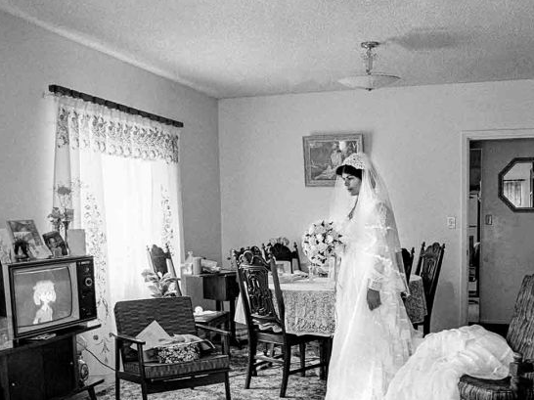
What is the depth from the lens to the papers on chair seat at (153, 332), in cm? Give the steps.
Edge pixels: (143, 346), (163, 328)
Real size parallel to the image plane ~ 18.1 cm
Apparent size = sqrt((163 - 143)**2 + (346 - 328)**2) = 27 px
Focal length ~ 730 px
Depth = focal length * real size / apparent size = 730 * 18.1 / 27 = 489.4 cm
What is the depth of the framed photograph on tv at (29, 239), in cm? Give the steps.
Edge pixels: (7, 222), (51, 256)
Real size parallel to the image plane ~ 35.4 cm
Apparent size = sqrt((51 - 7)**2 + (256 - 222)**2) = 56 px
Depth = focal length * real size / apparent size = 730 * 35.4 / 56 = 461.5 cm
